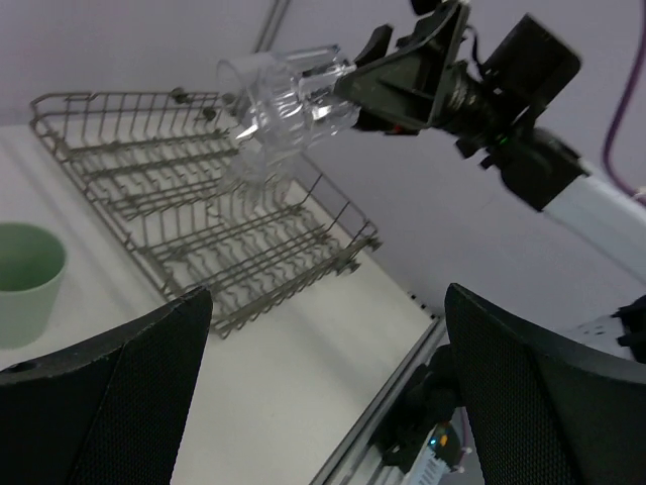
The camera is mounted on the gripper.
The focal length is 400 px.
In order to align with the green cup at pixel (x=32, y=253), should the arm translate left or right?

left

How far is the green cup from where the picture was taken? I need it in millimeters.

roughly 414 millimetres

